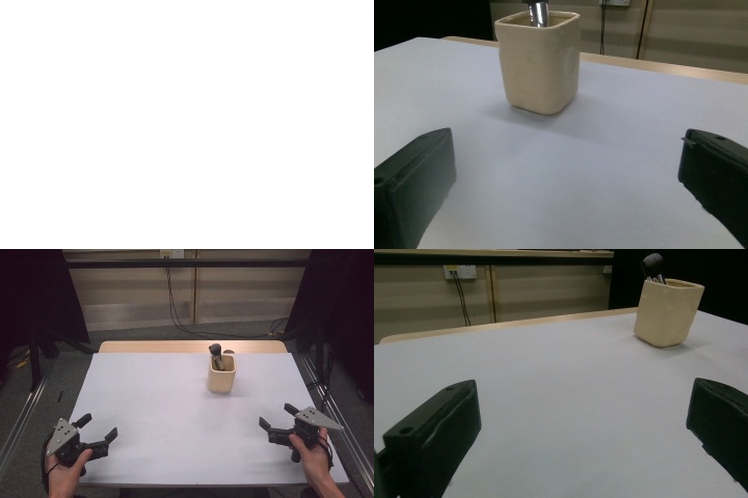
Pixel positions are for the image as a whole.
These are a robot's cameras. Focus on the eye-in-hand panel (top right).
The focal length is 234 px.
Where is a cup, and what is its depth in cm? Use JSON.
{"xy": [539, 60], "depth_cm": 24.5}
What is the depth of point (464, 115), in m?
0.303
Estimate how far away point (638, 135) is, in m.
0.253
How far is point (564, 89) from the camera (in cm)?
28.1
